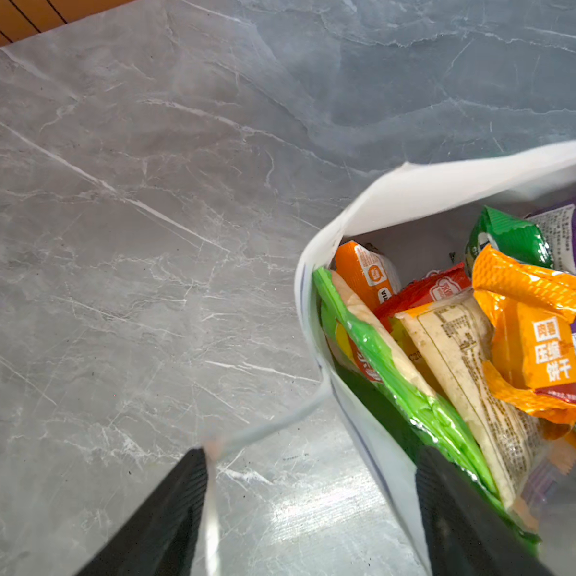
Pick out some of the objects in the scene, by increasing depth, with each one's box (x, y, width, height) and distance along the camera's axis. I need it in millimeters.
green snack packet: [312, 268, 228, 281]; 135 mm
beige snack packet: [395, 289, 153, 220]; 157 mm
green snack packet: [465, 207, 88, 69]; 181 mm
red snack packet: [374, 263, 97, 68]; 199 mm
orange snack packet: [335, 240, 68, 70]; 226 mm

